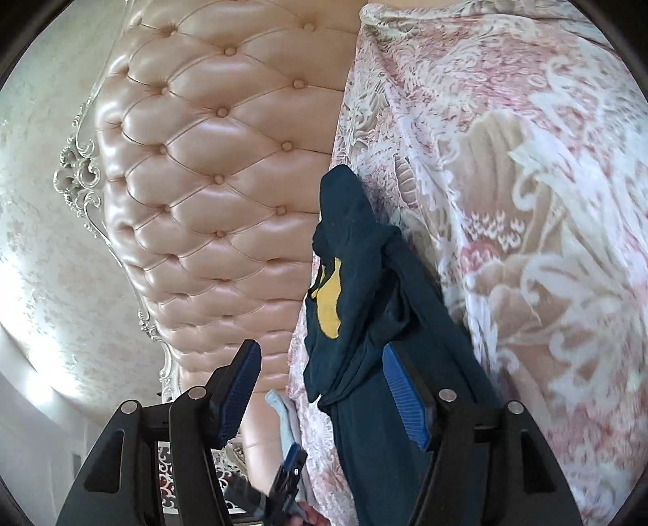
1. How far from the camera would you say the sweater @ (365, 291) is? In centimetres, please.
20.3 centimetres
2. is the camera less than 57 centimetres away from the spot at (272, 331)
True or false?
False
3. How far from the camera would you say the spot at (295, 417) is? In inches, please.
24.6 inches
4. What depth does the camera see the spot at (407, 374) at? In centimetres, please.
8.6 centimetres
